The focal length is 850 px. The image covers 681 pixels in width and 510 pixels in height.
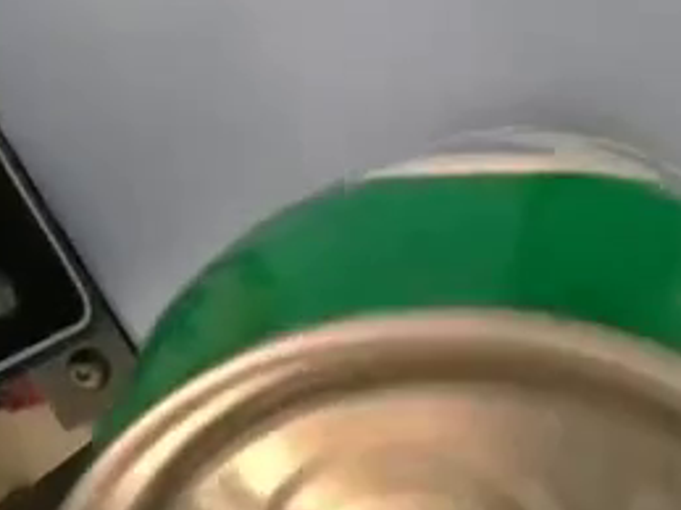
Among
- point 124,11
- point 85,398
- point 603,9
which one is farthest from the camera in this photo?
point 85,398

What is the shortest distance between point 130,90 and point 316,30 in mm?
36

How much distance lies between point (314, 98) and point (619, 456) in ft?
0.342

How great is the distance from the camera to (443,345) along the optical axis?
5.9 cm

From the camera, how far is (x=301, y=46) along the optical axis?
15.0 centimetres

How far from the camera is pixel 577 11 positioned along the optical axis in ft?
0.451

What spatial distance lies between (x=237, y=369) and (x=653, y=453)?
1.19 inches

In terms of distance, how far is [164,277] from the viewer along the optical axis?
0.543 ft

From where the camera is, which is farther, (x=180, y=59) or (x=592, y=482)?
(x=180, y=59)

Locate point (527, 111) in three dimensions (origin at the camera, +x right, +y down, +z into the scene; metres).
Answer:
(0.032, -0.024, 0.143)

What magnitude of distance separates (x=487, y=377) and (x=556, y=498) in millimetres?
10

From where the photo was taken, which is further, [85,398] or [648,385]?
[85,398]

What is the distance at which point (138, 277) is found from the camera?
0.548ft

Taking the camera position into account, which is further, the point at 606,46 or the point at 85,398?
the point at 85,398

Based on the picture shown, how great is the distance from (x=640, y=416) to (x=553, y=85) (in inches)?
3.68

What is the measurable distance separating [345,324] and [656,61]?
3.85 inches

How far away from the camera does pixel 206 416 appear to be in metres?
0.063

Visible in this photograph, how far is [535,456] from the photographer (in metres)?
0.059

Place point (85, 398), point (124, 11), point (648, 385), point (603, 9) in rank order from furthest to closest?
point (85, 398)
point (124, 11)
point (603, 9)
point (648, 385)

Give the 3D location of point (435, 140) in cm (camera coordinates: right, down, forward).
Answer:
(1.7, -1.9, 14.8)

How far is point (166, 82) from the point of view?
157 mm

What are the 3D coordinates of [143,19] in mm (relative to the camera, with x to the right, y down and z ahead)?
(-33, -40, 156)

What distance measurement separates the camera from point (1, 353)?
0.473 ft
